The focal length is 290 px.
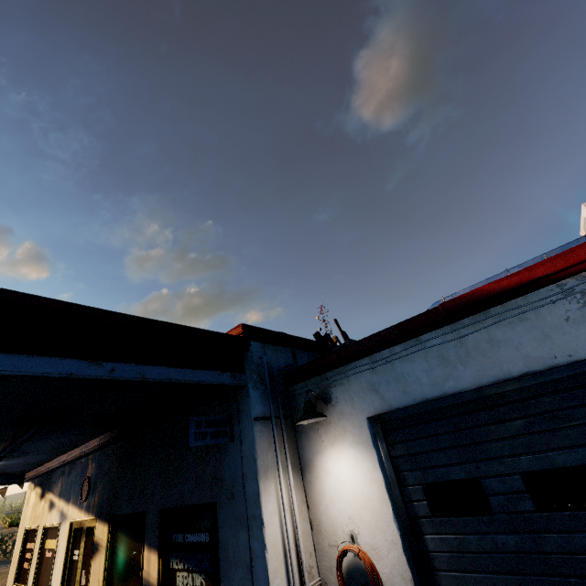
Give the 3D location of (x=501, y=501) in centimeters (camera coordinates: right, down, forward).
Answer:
(223, 223, 314)

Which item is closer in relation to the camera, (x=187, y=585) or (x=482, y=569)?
(x=482, y=569)

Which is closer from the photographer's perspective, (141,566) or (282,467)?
(282,467)

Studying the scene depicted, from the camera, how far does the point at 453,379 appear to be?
141 inches

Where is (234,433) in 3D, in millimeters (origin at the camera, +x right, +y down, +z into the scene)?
(-910, 2200, 4586)

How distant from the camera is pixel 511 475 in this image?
3.14 metres

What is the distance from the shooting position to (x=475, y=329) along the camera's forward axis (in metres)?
3.56

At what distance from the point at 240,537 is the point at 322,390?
2259 mm

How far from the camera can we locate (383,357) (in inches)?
167

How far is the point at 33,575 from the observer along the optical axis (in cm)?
866

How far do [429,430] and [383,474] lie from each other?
2.76 ft

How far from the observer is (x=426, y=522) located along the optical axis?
3529 millimetres

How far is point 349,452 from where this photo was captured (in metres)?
4.21

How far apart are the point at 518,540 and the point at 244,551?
3.21 m

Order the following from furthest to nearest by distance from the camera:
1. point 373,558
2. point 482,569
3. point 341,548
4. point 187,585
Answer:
point 187,585
point 341,548
point 373,558
point 482,569

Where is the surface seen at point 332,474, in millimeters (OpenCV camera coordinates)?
(583, 2661, 4289)

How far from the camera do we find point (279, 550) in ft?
12.5

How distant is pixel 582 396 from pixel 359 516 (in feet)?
9.70

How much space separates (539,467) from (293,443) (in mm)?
3171

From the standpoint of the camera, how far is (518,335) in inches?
129

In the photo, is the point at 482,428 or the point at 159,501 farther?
the point at 159,501

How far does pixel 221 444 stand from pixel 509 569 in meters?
3.80

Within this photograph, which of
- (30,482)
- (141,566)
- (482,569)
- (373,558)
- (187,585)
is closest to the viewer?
(482,569)
